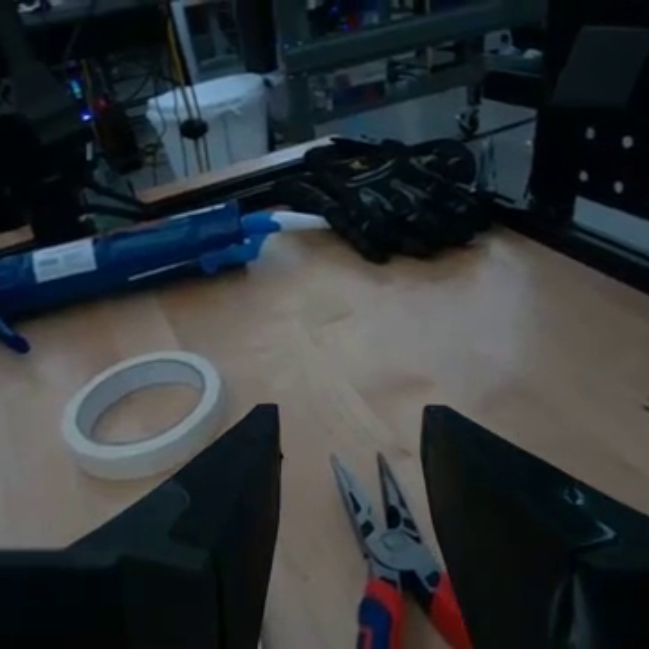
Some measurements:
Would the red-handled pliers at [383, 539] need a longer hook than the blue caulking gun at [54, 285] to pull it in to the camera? no
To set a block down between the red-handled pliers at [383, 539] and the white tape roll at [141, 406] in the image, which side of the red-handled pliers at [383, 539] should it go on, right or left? left
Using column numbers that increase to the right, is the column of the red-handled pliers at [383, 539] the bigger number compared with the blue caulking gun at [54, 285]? yes
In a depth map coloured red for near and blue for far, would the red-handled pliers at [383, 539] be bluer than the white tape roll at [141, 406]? no
